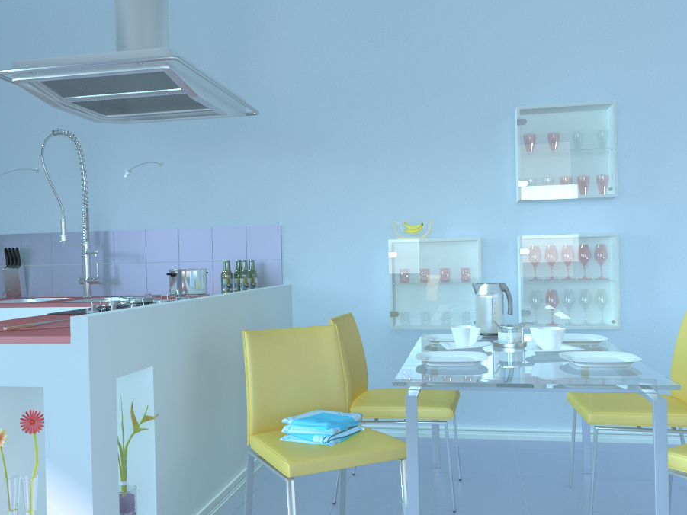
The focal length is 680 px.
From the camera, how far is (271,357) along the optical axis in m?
2.25

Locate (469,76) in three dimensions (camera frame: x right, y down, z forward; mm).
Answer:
(639, -919, 3450)

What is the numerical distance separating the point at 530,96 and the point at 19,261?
2.94m

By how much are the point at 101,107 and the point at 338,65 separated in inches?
52.9

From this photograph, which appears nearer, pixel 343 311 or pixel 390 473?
pixel 390 473

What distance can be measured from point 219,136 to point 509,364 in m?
2.23

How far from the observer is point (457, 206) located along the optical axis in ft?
11.4

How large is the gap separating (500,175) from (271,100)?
128 cm

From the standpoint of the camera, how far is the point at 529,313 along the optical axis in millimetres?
3236

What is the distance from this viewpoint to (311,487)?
9.03 feet

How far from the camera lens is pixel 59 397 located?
170 centimetres

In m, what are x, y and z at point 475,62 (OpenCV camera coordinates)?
(0.67, -0.99, 3.44)

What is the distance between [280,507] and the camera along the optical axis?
2.54m

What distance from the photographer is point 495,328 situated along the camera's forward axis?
2.78 metres

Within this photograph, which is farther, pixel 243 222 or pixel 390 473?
pixel 243 222

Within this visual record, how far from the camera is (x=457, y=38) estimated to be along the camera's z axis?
3.46m

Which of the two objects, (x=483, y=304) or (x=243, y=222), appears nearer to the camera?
(x=483, y=304)

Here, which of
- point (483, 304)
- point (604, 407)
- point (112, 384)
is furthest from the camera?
point (483, 304)

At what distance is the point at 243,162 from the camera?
3673mm

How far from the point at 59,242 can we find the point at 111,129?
0.71 metres

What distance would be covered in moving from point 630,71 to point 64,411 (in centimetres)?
294

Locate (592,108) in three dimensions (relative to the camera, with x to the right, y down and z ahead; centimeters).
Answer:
(117, -70, 319)

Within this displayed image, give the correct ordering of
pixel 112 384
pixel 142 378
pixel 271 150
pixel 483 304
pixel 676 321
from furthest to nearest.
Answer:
pixel 271 150 → pixel 676 321 → pixel 483 304 → pixel 142 378 → pixel 112 384
